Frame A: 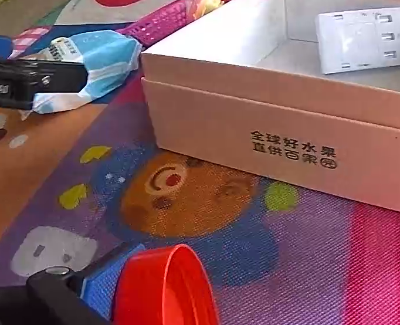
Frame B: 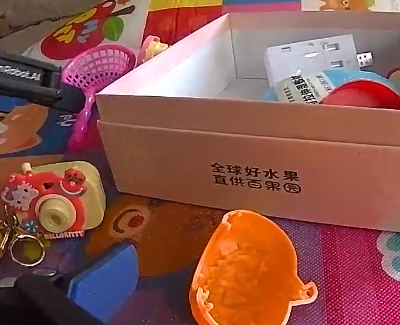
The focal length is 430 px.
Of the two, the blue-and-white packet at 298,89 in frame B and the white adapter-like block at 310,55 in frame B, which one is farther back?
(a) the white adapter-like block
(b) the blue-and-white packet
a
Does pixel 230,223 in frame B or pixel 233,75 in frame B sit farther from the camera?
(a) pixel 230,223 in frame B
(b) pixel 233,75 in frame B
b
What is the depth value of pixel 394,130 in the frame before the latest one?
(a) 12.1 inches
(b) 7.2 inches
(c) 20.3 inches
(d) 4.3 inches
b
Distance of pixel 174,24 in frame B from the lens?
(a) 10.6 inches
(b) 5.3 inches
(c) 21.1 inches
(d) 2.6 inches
c
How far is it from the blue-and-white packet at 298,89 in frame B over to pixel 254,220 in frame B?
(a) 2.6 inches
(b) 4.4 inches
b
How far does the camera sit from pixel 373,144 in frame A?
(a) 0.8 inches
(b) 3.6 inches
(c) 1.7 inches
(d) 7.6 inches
d
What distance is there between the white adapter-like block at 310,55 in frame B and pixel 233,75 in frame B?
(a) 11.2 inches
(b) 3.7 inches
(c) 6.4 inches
b
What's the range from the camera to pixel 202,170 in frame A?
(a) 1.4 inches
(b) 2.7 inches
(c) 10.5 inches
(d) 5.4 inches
c
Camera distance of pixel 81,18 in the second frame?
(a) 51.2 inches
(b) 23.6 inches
b
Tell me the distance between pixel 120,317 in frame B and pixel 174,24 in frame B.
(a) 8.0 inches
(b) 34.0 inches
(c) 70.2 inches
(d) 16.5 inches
d
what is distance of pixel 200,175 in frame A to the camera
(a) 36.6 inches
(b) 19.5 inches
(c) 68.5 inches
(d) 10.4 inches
d
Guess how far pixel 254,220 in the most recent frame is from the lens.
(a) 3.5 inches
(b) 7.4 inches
b
